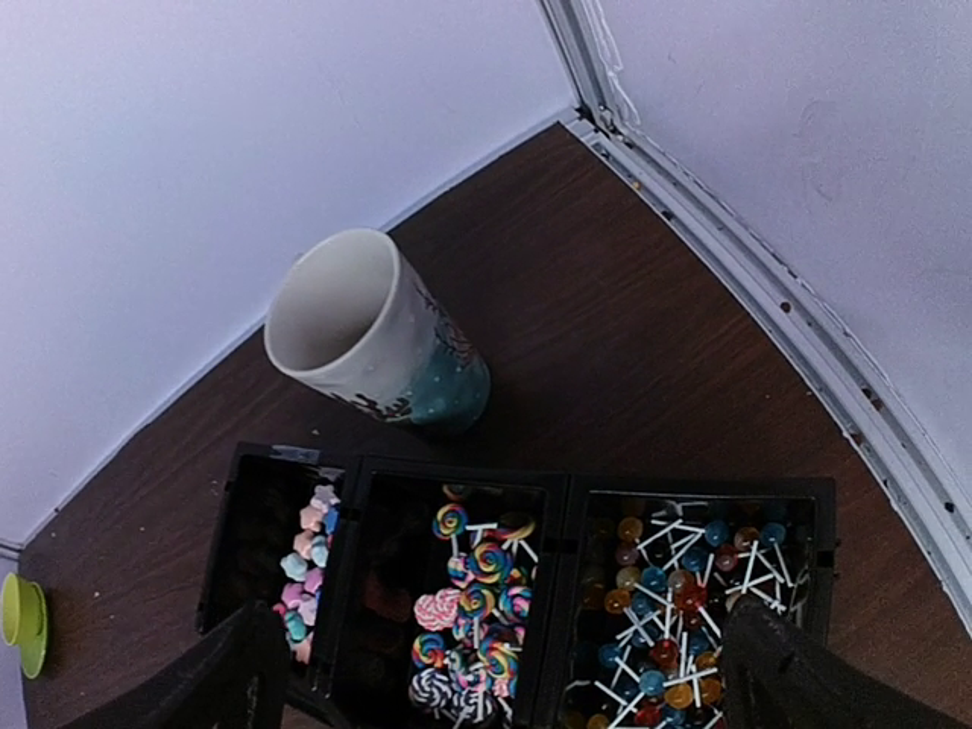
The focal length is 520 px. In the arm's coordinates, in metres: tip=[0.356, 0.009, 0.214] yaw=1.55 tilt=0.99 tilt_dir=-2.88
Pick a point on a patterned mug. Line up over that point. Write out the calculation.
Patterned mug: at (383, 319)
Where the gripper would land: (640, 623)
Offset right in the picture ≈ -0.085 m
Offset up in the picture ≈ 0.138 m
Picture right, in the arm's axes = (cos(yaw), sin(yaw)) = (cos(1.55), sin(1.55)) = (0.021, 1.000)
Picture up, in the arm's axes = (-sin(yaw), cos(yaw)) = (-1.000, 0.021)
Move = offset right × picture right + offset up × picture up = -0.085 × (0.021, 1.000) + 0.138 × (-1.000, 0.021) = (-0.140, -0.082) m
New position = tip + move = (0.356, 0.009) + (-0.140, -0.082) = (0.216, -0.073) m
Distance to move = √((-0.140)² + (-0.082)²) = 0.162 m
Lined up already (within 0.02 m)? 0.162 ≥ 0.02, so no
